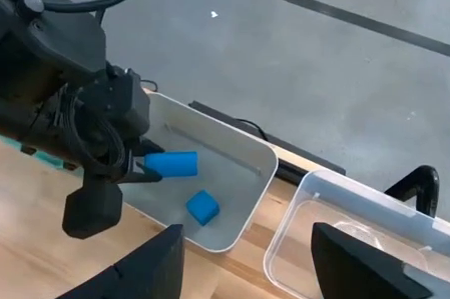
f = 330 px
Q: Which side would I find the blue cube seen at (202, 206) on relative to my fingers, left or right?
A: Left
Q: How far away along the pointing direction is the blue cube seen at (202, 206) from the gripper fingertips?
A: ~0.276m
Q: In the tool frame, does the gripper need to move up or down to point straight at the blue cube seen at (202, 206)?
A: Down
